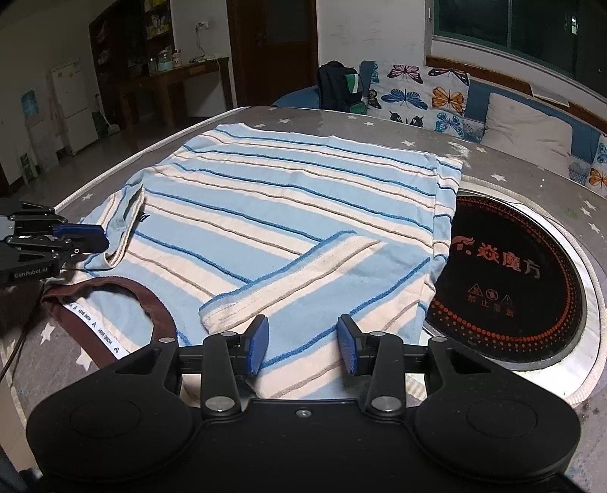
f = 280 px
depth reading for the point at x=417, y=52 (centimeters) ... 137.4
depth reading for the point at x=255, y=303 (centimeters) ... 18.2
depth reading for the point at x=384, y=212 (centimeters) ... 26.5
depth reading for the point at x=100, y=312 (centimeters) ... 18.0
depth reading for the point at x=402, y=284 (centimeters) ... 19.2
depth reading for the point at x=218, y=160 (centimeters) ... 37.2
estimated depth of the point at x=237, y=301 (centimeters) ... 18.1
